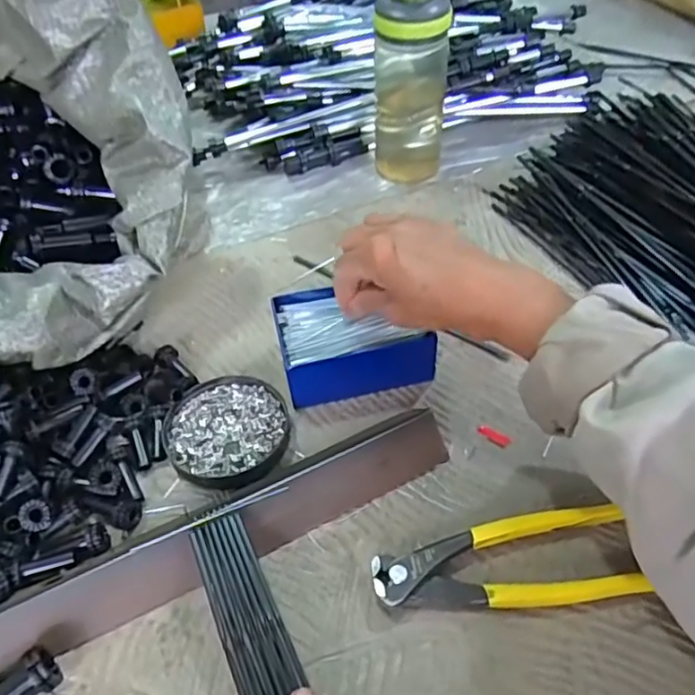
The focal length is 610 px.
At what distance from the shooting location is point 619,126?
2.066 feet

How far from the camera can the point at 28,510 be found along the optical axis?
1.184ft

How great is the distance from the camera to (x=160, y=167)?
0.46m

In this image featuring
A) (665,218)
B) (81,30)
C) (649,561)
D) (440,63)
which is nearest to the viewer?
(649,561)

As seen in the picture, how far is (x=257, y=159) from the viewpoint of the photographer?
690 mm

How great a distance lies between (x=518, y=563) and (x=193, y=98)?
66.5 centimetres

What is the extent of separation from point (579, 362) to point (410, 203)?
1.186 ft

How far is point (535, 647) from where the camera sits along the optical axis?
0.33 m

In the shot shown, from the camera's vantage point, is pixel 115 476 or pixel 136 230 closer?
pixel 115 476

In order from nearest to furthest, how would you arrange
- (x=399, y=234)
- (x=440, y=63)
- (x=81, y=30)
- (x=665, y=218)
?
(x=399, y=234) → (x=81, y=30) → (x=665, y=218) → (x=440, y=63)

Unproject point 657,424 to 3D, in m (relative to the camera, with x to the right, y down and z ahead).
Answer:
(0.141, 0.035, 0.278)

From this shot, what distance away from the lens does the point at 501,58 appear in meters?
0.68

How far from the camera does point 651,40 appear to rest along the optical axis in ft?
2.99

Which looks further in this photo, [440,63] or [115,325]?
[440,63]

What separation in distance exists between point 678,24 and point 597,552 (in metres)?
0.91

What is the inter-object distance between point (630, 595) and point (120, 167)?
458 mm

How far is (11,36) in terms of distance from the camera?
462 mm

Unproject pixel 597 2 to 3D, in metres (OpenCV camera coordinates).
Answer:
(0.416, -0.574, 1.017)

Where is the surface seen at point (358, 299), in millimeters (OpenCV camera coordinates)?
(8, -33, 424)

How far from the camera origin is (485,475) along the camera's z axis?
0.40m

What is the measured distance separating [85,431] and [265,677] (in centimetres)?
20.4

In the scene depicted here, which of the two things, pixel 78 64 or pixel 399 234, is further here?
pixel 78 64

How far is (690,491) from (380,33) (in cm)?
48.2
